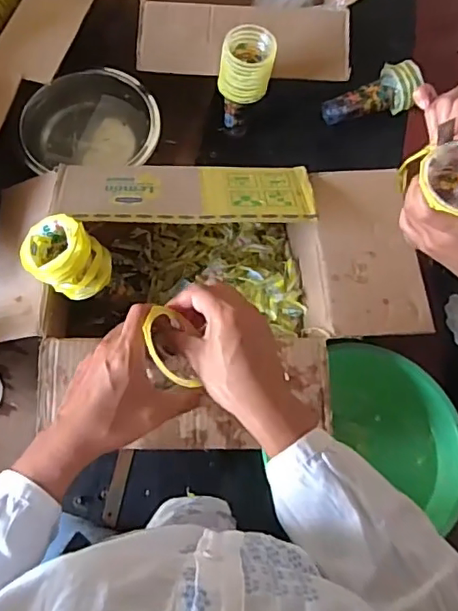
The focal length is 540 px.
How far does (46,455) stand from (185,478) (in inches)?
12.90

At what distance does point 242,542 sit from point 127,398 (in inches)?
5.38

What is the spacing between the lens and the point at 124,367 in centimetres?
44.3

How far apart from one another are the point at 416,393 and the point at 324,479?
13.39 inches

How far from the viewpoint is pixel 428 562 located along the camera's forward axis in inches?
16.50

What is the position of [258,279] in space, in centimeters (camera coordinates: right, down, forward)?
(3.7, -3.6, 73.0)

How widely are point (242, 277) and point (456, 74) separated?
580 mm

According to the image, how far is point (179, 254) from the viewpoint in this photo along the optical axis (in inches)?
31.15

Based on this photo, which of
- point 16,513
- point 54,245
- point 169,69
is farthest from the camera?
point 169,69

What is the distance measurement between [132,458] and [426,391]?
0.38m

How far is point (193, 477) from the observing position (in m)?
0.72

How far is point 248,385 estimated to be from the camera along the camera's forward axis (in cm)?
44.1

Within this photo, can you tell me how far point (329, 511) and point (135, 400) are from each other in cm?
16.4

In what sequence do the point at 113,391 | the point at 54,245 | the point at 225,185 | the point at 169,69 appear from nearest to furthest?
the point at 113,391, the point at 54,245, the point at 225,185, the point at 169,69

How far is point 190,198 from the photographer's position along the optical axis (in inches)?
26.39

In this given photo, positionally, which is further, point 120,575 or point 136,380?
point 136,380

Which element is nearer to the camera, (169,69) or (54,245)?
(54,245)

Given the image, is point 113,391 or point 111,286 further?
point 111,286

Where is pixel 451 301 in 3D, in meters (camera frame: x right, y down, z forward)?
(0.292, -0.010, 0.759)

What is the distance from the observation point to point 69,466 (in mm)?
418

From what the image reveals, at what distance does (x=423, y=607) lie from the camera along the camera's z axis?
0.41 m

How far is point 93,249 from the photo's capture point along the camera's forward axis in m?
0.63

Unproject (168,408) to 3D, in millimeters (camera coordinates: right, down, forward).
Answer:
(-52, 82, 455)
